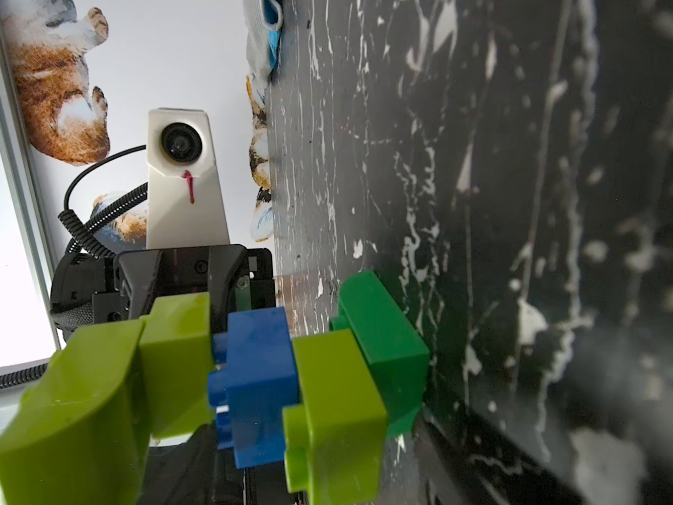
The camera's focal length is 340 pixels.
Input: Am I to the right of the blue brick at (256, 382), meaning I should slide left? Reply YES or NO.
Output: YES
